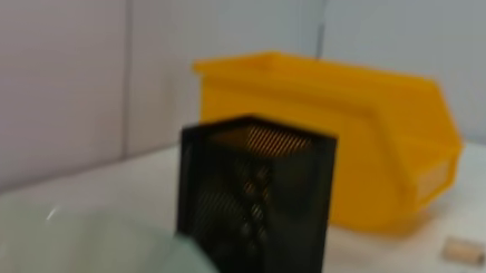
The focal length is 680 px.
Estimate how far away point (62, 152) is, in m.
0.625
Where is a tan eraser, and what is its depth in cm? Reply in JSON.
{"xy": [457, 250], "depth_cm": 52.6}
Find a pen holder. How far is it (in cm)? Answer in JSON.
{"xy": [254, 175], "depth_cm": 38.7}
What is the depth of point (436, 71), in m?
0.950
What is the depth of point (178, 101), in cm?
75.6
